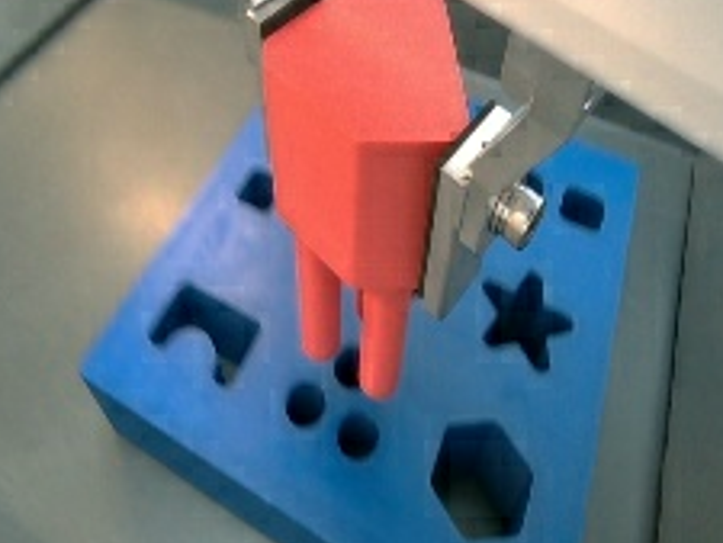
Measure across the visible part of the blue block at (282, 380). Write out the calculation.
Real span: about 23.9 cm
Edges: (93, 350), (595, 430)
Apparent span = sqrt((595 - 93)^2 + (430 - 350)^2) = 508 px
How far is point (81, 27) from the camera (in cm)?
46.4
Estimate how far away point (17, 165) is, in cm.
38.3
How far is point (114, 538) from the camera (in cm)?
25.6
